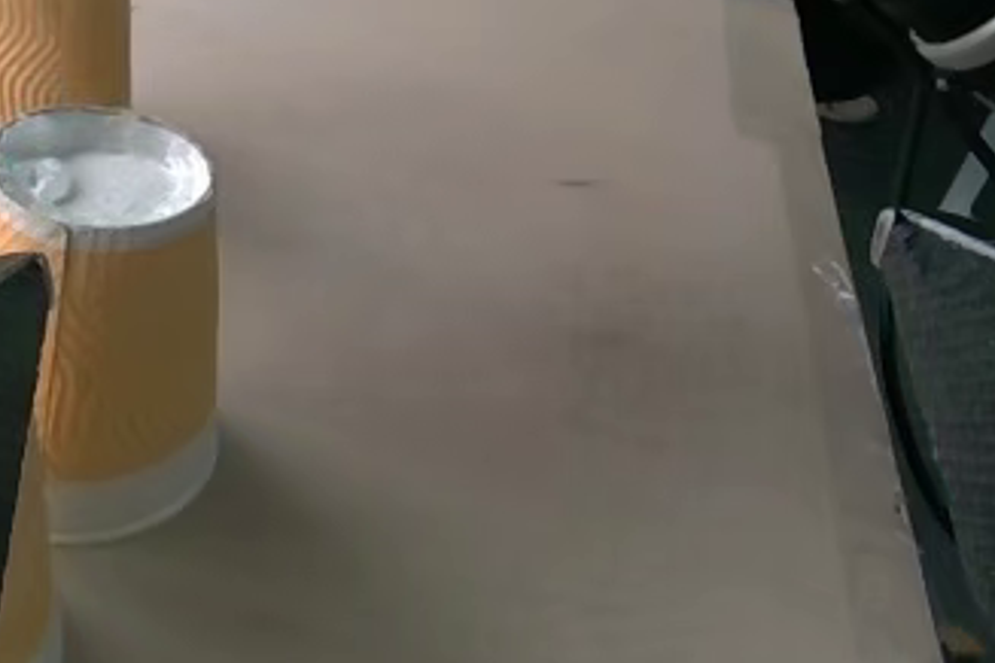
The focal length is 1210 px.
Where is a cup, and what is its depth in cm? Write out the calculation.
Position in the image: (98, 190)
Endpoints: (94, 111), (94, 539)
Apparent size = 539 − 111 = 428 px
True size ≈ 10.0 cm
Distance = focal length × true size / apparent size = 1210 × 10.0 / 428 = 28.3 cm
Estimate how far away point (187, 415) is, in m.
0.285
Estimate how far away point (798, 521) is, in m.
0.330
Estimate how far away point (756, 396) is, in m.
0.374
